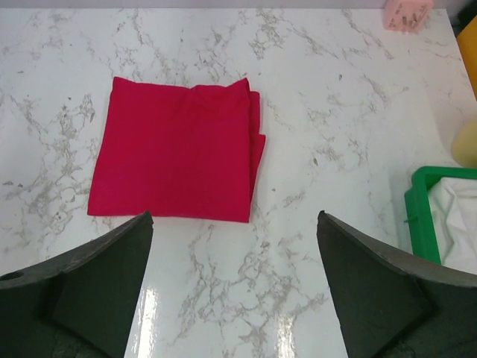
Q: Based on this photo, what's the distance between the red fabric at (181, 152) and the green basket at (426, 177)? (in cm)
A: 33.2 centimeters.
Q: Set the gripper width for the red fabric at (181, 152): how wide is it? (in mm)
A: 236 millimeters.
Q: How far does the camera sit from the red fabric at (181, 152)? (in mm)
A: 425 millimeters.
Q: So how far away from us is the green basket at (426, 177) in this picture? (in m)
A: 0.372 meters.
